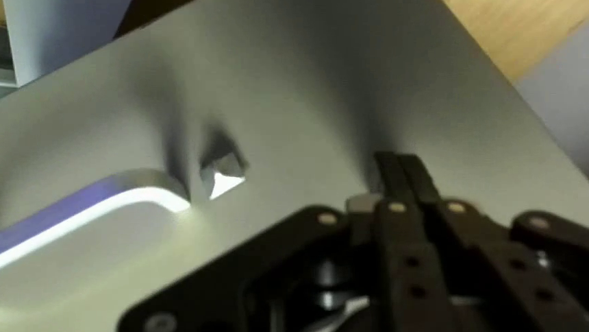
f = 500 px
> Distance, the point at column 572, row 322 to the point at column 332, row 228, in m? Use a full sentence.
The 3D distance between the point at column 572, row 322 and the point at column 332, row 228 comes to 0.053m.
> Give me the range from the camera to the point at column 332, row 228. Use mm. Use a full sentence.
The distance from the camera to the point at column 332, row 228 is 121mm.
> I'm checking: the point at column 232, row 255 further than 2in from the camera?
yes
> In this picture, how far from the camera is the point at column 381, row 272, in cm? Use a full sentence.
The camera sees the point at column 381, row 272 at a depth of 10.0cm.
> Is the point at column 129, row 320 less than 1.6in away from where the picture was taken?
no
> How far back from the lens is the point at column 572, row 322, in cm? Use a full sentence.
The distance between the lens and the point at column 572, row 322 is 8.4cm.
